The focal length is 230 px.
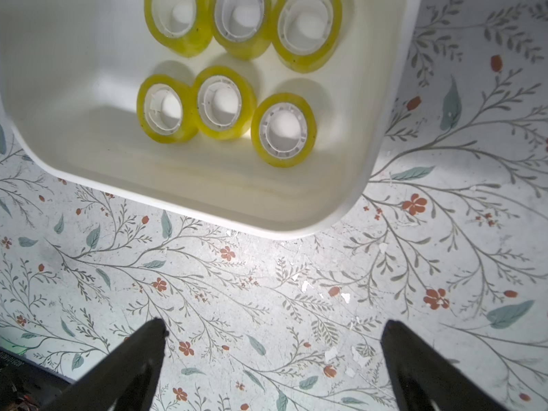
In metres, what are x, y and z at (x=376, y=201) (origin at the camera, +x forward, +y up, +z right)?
(0.180, 0.003, 0.081)

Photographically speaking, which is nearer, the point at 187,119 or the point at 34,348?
the point at 187,119

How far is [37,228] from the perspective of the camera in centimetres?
26.8

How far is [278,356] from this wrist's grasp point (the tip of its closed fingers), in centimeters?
16.6

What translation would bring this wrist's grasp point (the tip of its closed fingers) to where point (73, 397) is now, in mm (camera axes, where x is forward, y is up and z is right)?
(-36, 3, -53)

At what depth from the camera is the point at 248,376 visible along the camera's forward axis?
0.248m

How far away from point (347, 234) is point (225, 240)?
4.36 inches

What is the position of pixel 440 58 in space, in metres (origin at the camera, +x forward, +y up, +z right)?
(0.151, 0.092, 0.112)

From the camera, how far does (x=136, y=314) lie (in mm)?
264

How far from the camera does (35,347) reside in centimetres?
31.9

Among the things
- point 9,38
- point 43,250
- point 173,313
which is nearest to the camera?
point 9,38

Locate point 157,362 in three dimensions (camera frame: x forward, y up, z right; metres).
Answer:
(0.091, -0.057, -0.045)

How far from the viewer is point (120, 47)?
0.195 m

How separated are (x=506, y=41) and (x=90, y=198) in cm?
36.3

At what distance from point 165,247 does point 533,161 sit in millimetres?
303

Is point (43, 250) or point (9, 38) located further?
point (43, 250)

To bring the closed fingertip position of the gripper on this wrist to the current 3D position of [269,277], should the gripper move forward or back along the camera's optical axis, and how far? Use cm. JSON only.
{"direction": "forward", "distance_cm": 12.0}

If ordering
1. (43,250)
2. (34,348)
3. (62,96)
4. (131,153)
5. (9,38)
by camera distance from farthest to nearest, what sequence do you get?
(34,348)
(43,250)
(131,153)
(62,96)
(9,38)

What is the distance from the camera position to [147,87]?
18.0 cm

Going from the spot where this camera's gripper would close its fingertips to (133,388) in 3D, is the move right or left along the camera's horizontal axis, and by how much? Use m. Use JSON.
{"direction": "left", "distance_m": 0.051}

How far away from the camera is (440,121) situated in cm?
15.9

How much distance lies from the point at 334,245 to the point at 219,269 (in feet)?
0.369

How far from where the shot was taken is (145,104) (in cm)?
18.5

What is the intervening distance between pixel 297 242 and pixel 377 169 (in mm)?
85

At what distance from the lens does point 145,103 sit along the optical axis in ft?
0.604

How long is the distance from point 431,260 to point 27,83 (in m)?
0.317

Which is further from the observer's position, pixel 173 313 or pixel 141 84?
pixel 173 313
